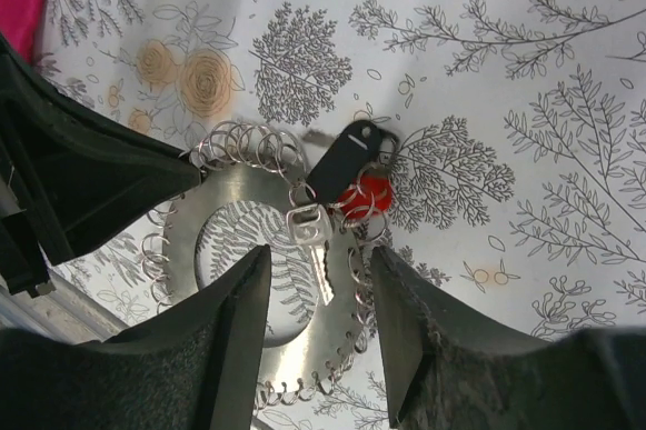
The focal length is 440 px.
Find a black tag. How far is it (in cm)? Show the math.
Pixel: (356, 148)
Endpoints: (330, 148), (357, 173)
Apparent span = √((357 − 330)² + (173 − 148)²) = 37 px
Physical span ≈ 1.8 cm
Depth = focal length × physical span / apparent span = 440 × 1.8 / 37 = 21.4 cm
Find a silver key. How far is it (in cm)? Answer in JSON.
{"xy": [309, 222], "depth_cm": 23.2}
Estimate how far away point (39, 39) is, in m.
0.302
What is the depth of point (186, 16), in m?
0.251
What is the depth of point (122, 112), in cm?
28.1
